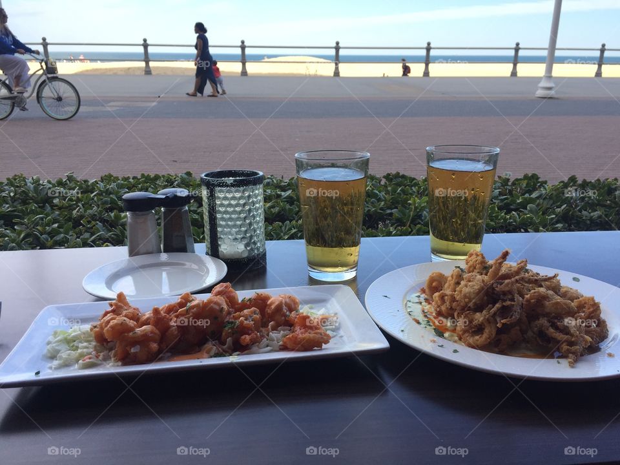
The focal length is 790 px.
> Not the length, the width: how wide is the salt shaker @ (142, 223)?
Something like 35 millimetres.
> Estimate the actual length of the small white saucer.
Roughly 167 millimetres.
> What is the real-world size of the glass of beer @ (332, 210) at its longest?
Maybe 145 millimetres.
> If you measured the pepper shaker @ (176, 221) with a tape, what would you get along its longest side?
About 79 millimetres, I think.
